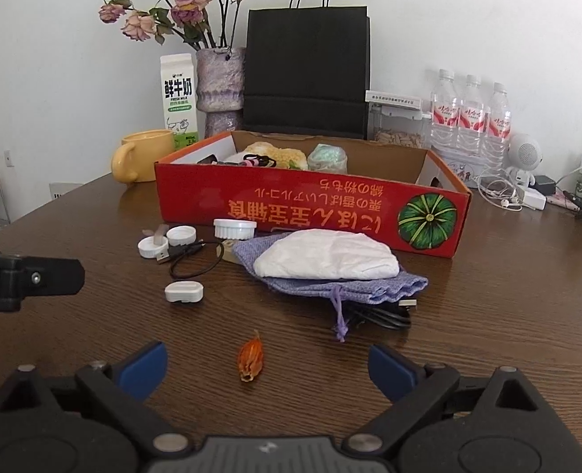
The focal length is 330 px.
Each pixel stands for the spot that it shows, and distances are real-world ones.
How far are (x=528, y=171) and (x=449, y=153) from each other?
22.8 cm

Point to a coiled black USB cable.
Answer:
[188, 260]

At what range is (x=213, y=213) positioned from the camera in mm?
345

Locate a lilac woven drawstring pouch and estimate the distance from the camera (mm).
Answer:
[375, 286], 196 mm

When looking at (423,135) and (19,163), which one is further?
(19,163)

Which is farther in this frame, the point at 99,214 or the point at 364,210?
the point at 99,214

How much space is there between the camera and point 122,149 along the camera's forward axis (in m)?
0.461

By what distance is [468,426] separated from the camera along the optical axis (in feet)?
0.177

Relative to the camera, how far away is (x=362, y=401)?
164 millimetres

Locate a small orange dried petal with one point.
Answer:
(250, 362)

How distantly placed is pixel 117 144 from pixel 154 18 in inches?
19.30

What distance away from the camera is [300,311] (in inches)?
9.17

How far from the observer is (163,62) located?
61.7 centimetres

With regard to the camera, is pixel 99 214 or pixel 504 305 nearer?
pixel 504 305

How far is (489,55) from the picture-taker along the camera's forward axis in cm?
55.1

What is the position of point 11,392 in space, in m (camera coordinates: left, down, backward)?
(0.072, 0.038, -0.055)

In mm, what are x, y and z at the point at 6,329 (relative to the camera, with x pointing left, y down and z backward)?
(230, 70, -185)

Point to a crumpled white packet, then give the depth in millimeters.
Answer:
(326,262), 254 millimeters

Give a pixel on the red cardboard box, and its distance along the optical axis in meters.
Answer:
[291, 217], 0.329 meters

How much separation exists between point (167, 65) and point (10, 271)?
66.2 cm

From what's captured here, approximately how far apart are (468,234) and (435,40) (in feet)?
1.595

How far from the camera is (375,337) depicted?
0.692 feet

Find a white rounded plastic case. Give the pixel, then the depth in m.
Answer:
(184,293), 0.223 m
